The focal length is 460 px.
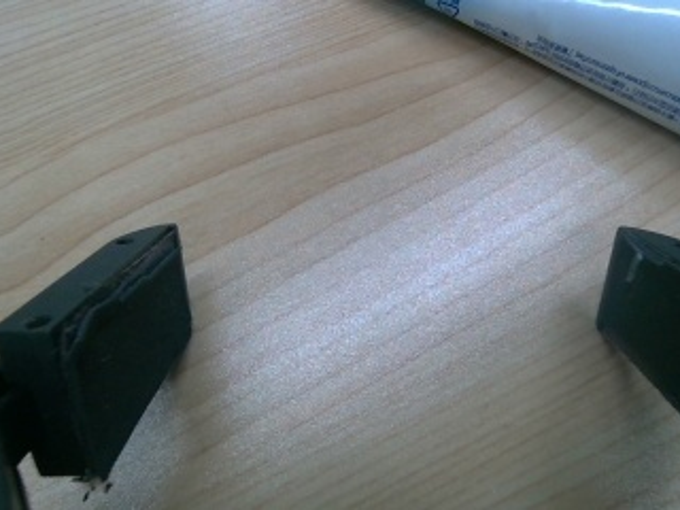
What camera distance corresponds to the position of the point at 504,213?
0.11 m

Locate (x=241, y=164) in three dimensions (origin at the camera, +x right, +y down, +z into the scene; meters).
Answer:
(-0.025, -0.023, 0.118)

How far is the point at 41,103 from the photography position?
127 mm

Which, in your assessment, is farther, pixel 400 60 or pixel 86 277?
pixel 400 60

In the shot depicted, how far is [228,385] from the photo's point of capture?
9.7 cm

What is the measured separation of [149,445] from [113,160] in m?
0.07

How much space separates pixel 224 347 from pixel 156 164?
0.05m

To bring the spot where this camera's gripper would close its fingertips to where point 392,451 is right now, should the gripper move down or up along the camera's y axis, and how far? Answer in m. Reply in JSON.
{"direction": "down", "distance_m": 0.037}

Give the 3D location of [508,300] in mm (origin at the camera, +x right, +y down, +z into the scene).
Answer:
(38, 10, 102)

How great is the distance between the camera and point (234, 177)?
0.12 m

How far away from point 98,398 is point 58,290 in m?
0.02

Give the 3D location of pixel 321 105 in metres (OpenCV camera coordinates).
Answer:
(-0.005, -0.040, 0.125)

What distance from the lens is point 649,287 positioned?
0.232ft

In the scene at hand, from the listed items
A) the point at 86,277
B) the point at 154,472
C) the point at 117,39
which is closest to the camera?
the point at 86,277

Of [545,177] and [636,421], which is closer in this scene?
[636,421]

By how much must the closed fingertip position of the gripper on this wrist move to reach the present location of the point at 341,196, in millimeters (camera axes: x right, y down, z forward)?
(-16, -16, 3)

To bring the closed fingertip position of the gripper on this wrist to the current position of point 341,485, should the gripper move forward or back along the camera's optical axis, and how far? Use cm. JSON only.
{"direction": "back", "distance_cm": 2.2}

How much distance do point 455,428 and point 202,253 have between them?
2.65 inches

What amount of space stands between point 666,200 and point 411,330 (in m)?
0.07

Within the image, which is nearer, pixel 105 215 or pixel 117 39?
pixel 105 215

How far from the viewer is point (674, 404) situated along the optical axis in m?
0.07

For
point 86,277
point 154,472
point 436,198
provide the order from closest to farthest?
point 86,277 → point 154,472 → point 436,198

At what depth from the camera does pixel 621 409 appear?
0.09 m

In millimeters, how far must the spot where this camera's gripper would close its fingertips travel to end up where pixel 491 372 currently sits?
32

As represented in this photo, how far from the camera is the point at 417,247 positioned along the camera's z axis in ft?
0.35

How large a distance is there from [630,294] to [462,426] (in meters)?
0.04

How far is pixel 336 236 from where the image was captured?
10.9 cm
